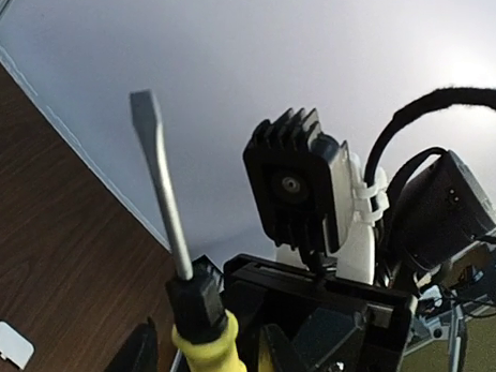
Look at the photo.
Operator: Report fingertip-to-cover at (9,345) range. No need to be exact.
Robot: 0.38 metres.
